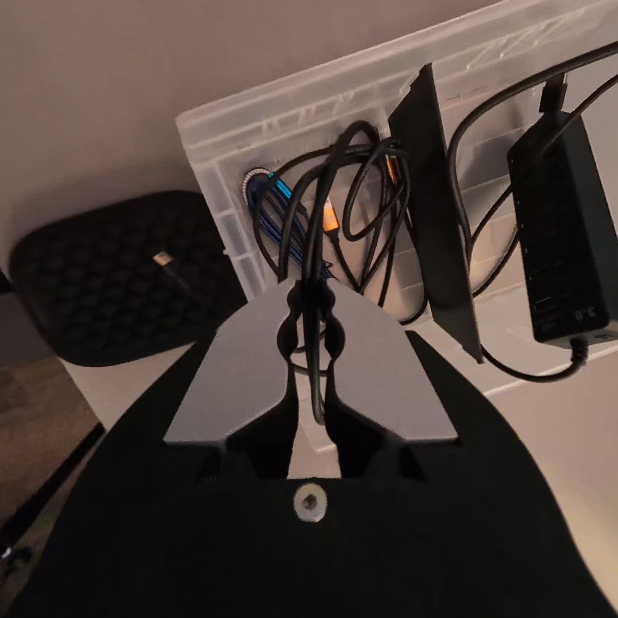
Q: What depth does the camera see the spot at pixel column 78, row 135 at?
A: about 0.225 metres
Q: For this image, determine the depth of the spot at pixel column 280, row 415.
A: about 0.072 metres
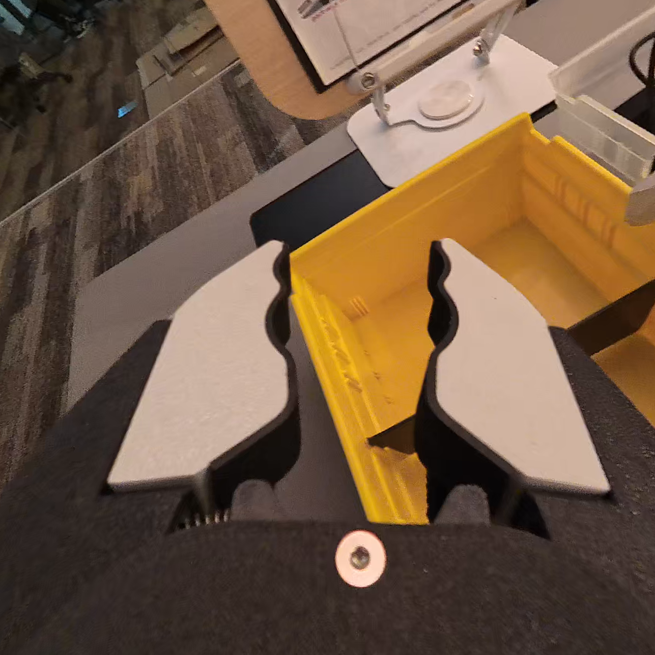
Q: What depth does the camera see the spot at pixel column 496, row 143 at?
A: about 0.273 metres
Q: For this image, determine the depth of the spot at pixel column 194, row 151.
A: about 2.112 metres
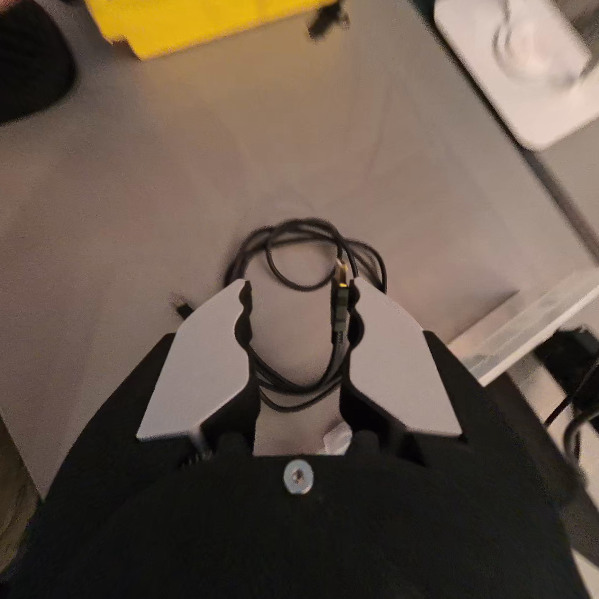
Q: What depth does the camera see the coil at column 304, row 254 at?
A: about 0.261 metres
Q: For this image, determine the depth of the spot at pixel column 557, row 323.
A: about 0.167 metres
